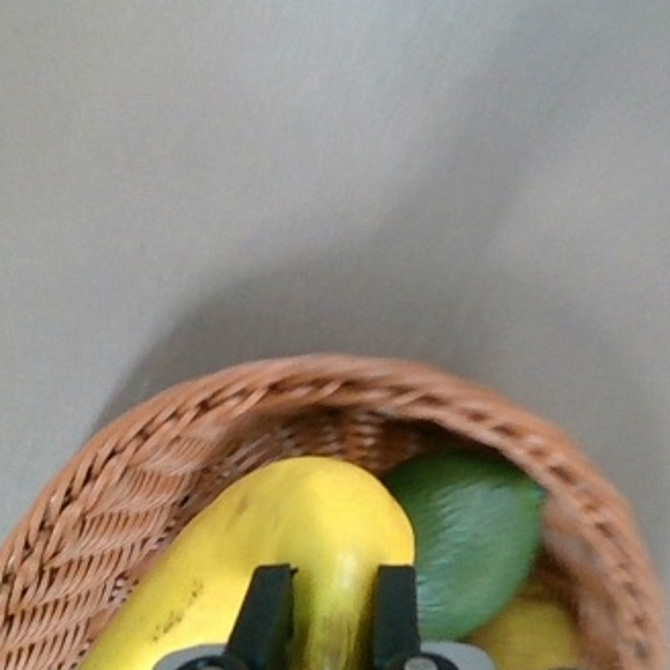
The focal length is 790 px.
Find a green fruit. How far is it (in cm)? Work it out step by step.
Location: (472, 505)
Opposite edges: (454, 453), (494, 613)
Span in pixels = √((494 − 454)² + (613 − 453)²) = 165 px
Real span ≈ 5.6 cm
Depth = focal length × real span ÷ span in pixels = 790 × 5.6 ÷ 165 = 26.8 cm
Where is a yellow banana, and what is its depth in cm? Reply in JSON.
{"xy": [319, 515], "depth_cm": 16.4}
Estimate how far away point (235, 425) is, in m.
0.297
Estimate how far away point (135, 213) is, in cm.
31.5
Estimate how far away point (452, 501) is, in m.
0.266
